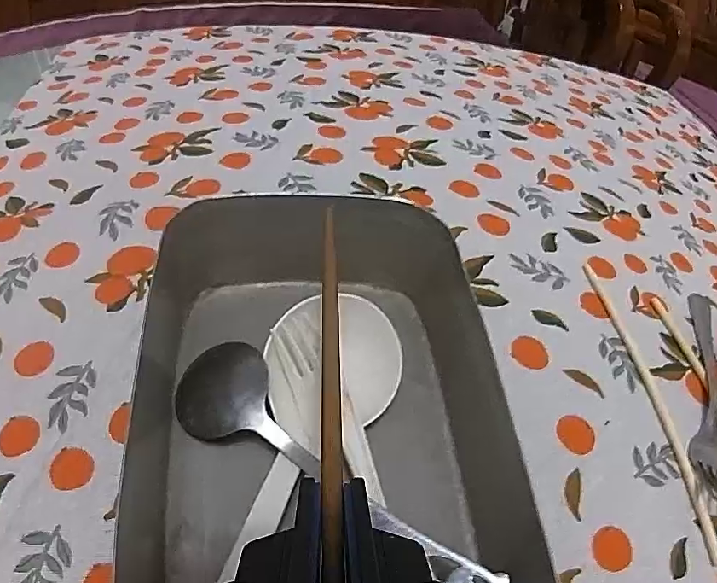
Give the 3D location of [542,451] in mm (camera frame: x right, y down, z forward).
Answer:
(83, 69, 216)

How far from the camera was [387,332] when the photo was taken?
0.713 feet

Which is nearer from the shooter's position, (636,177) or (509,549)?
(509,549)

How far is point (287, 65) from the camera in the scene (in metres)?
0.484

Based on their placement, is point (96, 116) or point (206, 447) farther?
point (96, 116)

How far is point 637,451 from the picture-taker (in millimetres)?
221

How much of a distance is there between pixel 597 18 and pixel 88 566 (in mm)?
958

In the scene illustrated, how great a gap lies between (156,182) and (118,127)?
97 millimetres

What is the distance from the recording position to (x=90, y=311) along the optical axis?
239 mm

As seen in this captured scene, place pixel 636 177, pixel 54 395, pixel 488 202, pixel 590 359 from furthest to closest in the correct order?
pixel 636 177 > pixel 488 202 > pixel 590 359 > pixel 54 395

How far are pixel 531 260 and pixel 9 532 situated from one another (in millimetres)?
307

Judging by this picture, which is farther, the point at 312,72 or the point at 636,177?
the point at 312,72

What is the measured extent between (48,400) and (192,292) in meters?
0.086

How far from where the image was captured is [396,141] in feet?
1.277

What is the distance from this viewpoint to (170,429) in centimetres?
19.5

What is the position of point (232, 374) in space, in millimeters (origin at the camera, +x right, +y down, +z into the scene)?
(-52, 34, 211)

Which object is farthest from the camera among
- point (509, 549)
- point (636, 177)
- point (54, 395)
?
point (636, 177)

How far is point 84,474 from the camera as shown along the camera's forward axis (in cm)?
18.0

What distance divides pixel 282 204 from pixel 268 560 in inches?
6.81

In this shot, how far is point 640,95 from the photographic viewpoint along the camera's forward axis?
0.624 m

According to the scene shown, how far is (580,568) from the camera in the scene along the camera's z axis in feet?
0.582

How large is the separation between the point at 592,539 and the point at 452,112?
367 mm

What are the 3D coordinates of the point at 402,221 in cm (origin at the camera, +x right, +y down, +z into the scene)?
(2.0, -3.2, 23.8)
